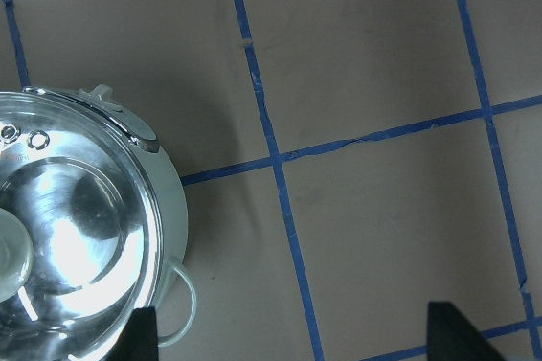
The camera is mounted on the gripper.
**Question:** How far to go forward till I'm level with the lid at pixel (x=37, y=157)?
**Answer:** 243 millimeters.

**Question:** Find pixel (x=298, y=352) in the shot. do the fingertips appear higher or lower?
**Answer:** Higher.

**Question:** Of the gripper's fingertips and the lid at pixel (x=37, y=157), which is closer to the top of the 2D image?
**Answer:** The lid at pixel (x=37, y=157).

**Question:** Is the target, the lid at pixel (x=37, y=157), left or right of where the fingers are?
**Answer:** Left.

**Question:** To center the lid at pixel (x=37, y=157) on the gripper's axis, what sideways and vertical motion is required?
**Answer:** 208 millimeters to the left, then 27 millimeters up.

